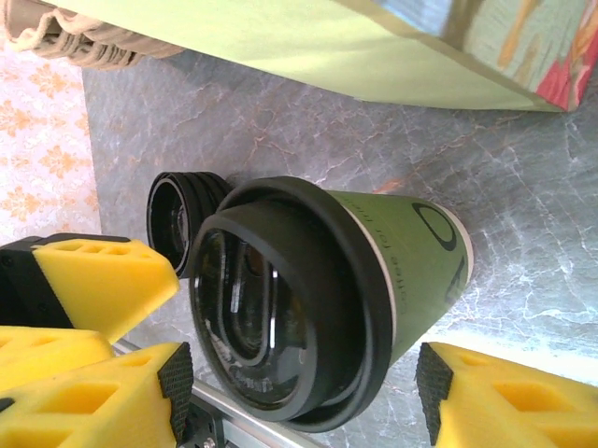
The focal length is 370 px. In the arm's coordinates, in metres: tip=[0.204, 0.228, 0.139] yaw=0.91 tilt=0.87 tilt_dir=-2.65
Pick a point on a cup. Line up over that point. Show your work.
Cup: at (318, 299)
Where the gripper would land: (326, 347)
Offset right in the image ≈ -0.002 m
Offset up in the image ≈ 0.014 m
Image right, in the arm's axes = (cos(yaw), sin(yaw)) = (cos(0.91), sin(0.91)) = (0.614, 0.790)
Image up, in the arm's axes = (-sin(yaw), cos(yaw)) = (-0.790, 0.614)
Move = offset right × image right + offset up × image up = -0.002 × (0.614, 0.790) + 0.014 × (-0.790, 0.614) = (-0.012, 0.007) m
Target = tip + move = (0.204, 0.228) + (-0.012, 0.007) = (0.192, 0.235) m
Length of the move = √((-0.012)² + 0.007²) = 0.014 m
Lined up before the move (within 0.02 m)? 0.014 < 0.02, so yes
